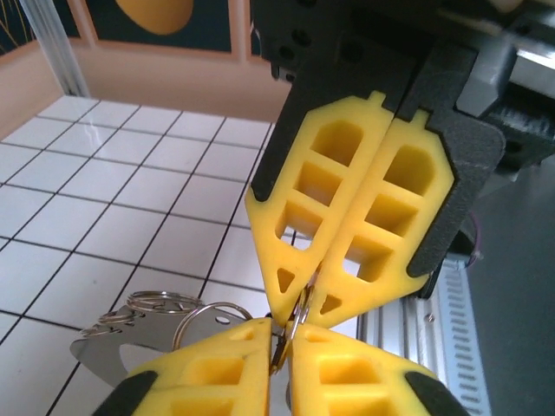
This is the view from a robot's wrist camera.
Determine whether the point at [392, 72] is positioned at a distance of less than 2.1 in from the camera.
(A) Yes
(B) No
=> (B)
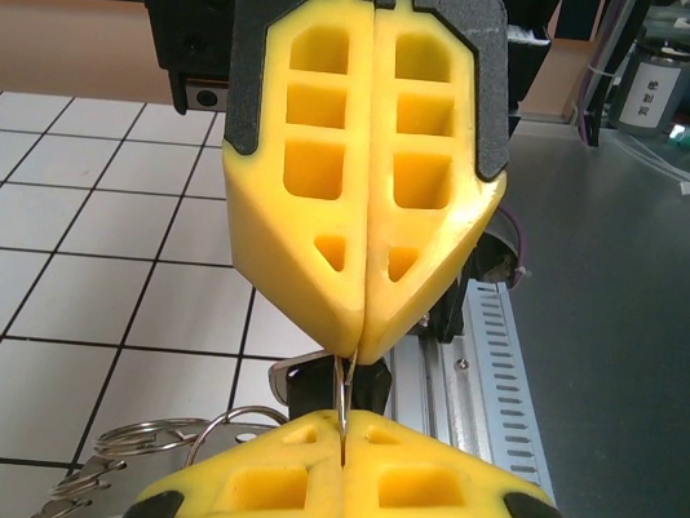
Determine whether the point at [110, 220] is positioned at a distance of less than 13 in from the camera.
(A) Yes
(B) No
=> (B)
